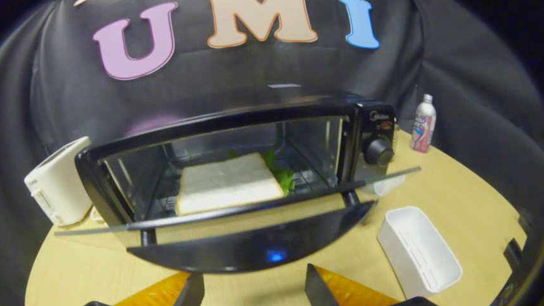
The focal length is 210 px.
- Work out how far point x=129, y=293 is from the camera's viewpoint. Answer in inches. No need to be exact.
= 7
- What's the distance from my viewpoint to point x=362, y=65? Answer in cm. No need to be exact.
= 71
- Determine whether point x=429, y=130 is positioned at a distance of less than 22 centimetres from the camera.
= No
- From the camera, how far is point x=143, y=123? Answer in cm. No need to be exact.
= 19
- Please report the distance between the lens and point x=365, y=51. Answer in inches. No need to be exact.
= 27
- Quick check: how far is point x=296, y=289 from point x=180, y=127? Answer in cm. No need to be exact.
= 23
